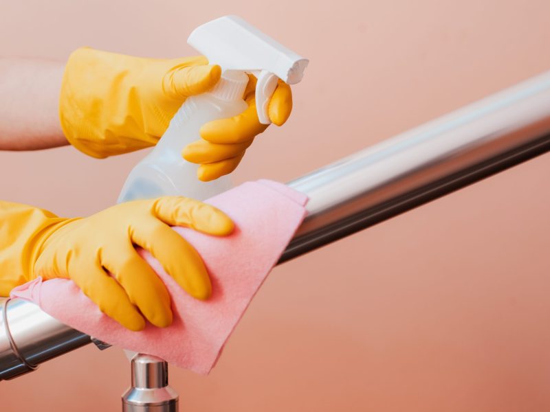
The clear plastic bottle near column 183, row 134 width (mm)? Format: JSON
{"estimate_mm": 72}
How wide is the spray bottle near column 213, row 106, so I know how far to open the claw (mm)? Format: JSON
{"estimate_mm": 100}
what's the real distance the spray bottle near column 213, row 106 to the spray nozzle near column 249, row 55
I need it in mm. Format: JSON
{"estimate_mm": 94}
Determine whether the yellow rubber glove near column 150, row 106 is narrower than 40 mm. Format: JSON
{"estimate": false}
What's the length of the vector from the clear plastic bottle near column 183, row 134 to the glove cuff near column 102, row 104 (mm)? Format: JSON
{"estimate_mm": 176}
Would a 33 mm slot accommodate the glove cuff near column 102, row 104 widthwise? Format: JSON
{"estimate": false}
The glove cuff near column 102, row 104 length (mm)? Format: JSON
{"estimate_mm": 115}
